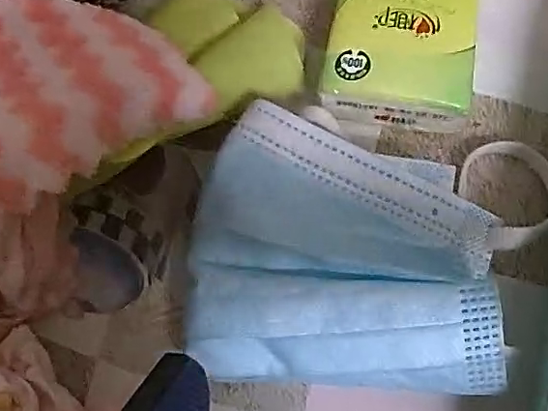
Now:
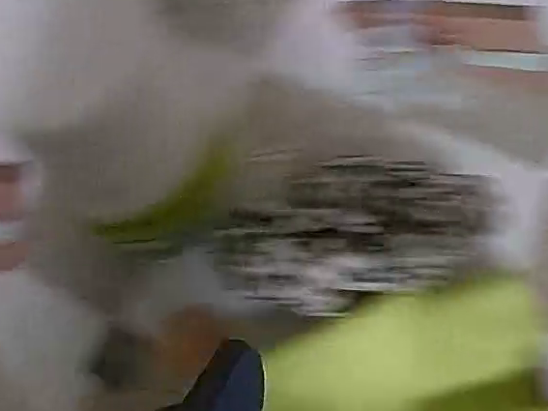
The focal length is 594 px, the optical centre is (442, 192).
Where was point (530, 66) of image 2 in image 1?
out of view
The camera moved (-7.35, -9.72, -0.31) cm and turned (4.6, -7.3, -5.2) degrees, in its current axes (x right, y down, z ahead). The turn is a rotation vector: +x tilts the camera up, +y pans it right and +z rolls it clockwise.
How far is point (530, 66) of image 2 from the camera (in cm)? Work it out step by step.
Same point in image 1: out of view, so can't triangulate
Depth ≈ 26.0 cm
